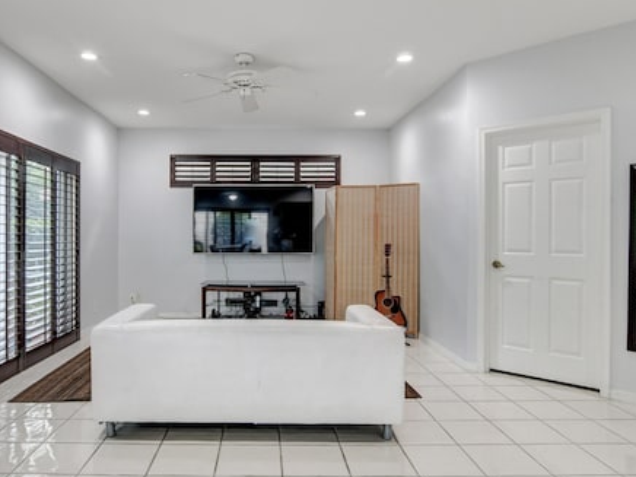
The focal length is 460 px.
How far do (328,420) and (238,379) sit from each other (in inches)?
23.0

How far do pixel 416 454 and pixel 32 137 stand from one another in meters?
4.03

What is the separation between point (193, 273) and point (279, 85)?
3.16 metres

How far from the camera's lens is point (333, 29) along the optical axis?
3.47 metres

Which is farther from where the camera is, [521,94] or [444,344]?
[444,344]

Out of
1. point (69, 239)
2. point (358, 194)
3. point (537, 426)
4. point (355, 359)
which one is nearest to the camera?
point (355, 359)

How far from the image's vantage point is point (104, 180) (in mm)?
5750

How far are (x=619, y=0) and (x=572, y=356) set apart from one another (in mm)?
2665

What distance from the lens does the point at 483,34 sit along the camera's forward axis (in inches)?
144

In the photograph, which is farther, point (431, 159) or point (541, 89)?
point (431, 159)

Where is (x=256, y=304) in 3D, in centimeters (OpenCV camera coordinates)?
(-88, 90, 629)

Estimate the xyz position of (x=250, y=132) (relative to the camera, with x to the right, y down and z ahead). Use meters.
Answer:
(-1.00, -1.55, 6.54)

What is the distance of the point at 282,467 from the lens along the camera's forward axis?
2462mm

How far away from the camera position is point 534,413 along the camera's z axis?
344cm

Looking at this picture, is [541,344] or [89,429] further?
[541,344]

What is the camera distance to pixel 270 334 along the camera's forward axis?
104 inches

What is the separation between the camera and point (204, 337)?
2.60 m

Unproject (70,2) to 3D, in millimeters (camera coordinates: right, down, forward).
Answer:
(-1665, -1593, 2864)

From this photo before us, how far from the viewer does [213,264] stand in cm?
650

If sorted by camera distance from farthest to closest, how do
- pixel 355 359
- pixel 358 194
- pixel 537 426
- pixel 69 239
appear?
pixel 358 194, pixel 69 239, pixel 537 426, pixel 355 359

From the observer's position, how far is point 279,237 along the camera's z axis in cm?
629

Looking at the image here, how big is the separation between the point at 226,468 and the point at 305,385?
610 millimetres

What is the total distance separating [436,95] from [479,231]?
168 centimetres
